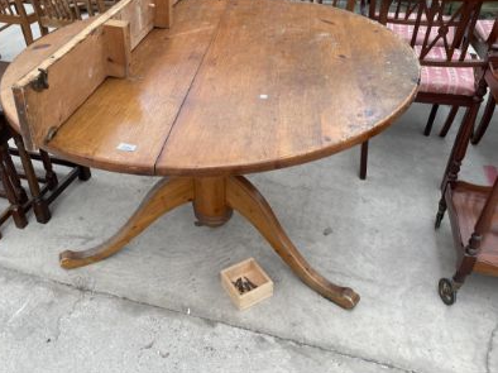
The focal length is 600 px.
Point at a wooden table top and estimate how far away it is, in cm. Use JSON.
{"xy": [236, 91], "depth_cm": 157.3}
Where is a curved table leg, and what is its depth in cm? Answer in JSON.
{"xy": [137, 221], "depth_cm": 192.4}
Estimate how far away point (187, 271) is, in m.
1.990
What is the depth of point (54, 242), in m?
2.126
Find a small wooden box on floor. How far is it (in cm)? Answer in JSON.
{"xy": [253, 277], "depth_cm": 191.7}
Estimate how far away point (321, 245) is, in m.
2.069
